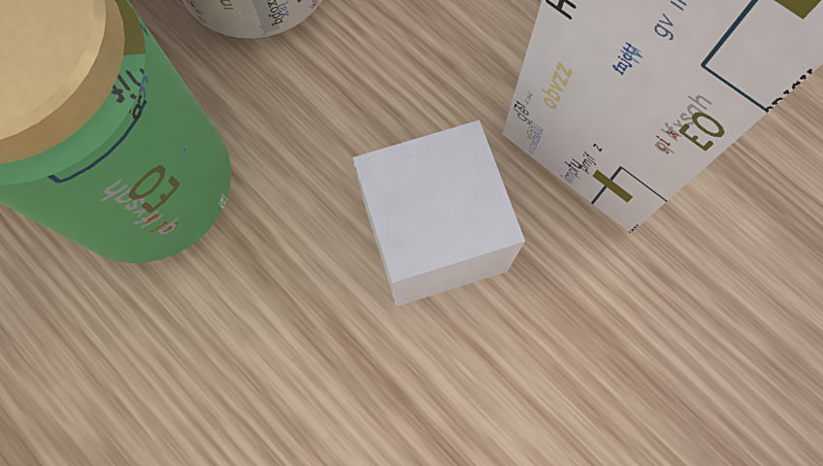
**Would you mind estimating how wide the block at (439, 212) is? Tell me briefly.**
About 4.6 cm, judging by the image.

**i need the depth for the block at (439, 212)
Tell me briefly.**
Approximately 21.8 cm.

